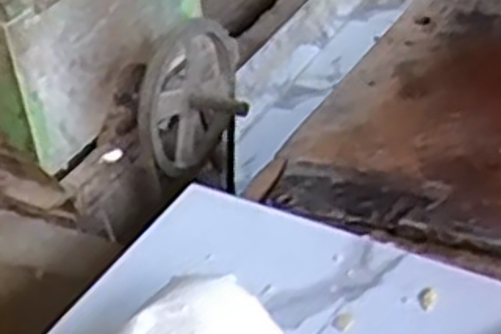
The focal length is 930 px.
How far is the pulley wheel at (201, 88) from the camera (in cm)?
115.7
